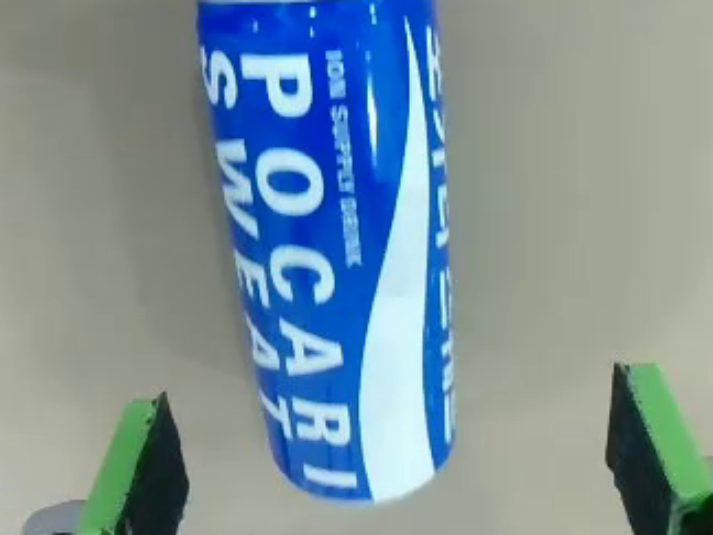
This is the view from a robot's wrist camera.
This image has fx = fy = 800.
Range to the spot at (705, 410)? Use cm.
approximately 25.6 cm
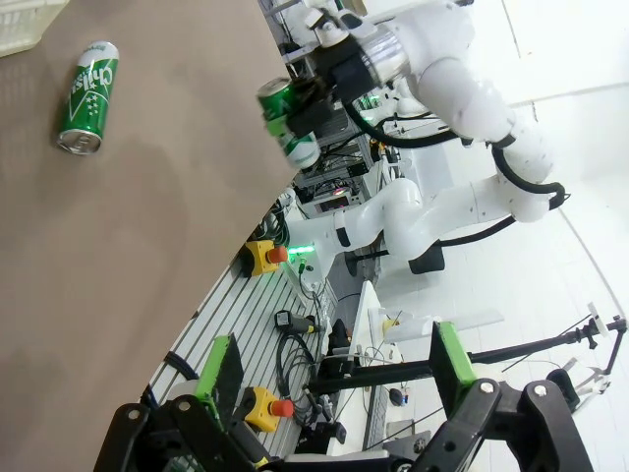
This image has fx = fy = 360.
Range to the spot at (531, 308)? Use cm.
approximately 238.2 cm
